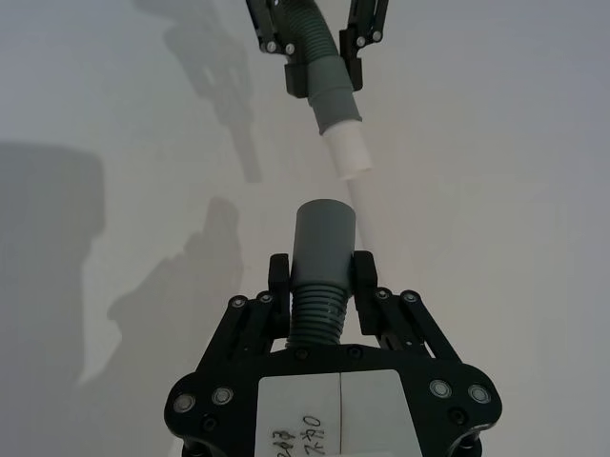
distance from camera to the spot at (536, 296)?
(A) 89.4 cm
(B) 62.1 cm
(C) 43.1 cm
(C)
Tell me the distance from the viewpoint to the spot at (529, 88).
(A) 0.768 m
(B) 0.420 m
(B)
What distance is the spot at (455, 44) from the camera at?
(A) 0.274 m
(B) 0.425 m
(B)
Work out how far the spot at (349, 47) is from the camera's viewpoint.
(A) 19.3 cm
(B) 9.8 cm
(A)
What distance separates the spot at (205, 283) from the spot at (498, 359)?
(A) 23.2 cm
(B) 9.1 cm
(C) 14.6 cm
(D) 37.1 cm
(D)
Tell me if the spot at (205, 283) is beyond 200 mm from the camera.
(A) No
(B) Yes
(B)
